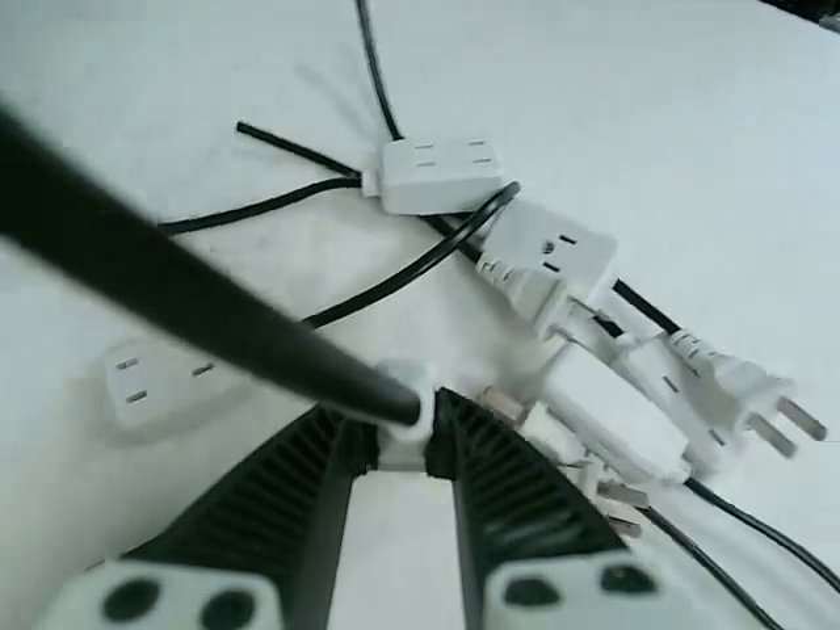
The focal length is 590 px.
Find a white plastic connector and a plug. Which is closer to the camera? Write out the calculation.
White plastic connector: pixel (433, 176), depth ≈ 23.2 cm
Plug: pixel (748, 397), depth ≈ 19.0 cm
Comparison: 19.0 < 23.2
Closer to the camera: plug
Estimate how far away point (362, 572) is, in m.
0.19
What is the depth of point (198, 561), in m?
0.08
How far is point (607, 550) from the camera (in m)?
0.08
